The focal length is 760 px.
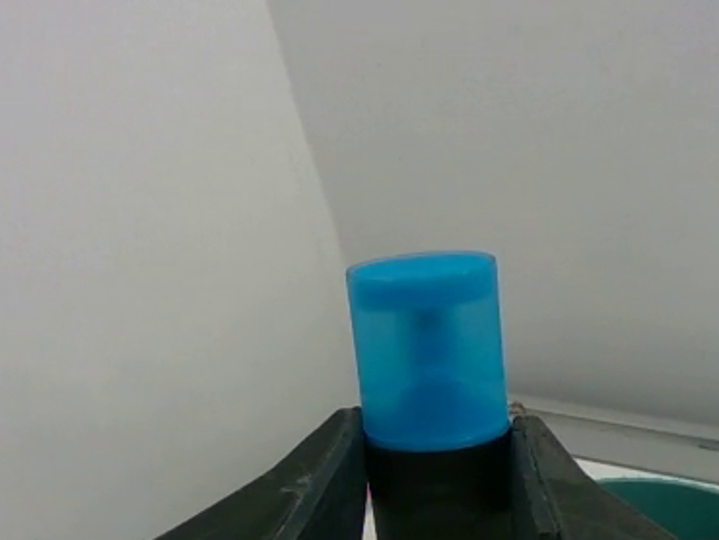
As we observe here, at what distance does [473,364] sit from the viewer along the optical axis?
0.12 metres

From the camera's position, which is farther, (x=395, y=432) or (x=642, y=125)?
(x=642, y=125)

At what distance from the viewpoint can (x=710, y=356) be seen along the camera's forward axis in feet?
1.30

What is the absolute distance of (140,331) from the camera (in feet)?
1.25

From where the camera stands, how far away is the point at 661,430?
1.329 ft

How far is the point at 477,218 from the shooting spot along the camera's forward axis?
0.44 m

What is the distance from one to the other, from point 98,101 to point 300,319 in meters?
0.17

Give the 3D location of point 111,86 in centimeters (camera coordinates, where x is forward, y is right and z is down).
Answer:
(36.6, -10.9, -8.1)

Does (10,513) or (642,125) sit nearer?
(10,513)

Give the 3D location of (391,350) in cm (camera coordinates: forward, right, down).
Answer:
(12.5, 0.5, 1.3)

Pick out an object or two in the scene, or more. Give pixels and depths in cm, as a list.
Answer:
- black marker (428,531): 13.0 cm
- teal cup (694,504): 23.4 cm

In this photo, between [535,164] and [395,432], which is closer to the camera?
[395,432]

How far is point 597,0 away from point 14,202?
26.4cm

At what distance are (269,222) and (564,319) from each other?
0.593 ft

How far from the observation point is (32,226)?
337 mm

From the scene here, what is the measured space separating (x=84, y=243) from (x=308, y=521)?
28.5 cm

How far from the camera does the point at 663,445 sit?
15.48 inches

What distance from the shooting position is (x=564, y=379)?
1.495 ft
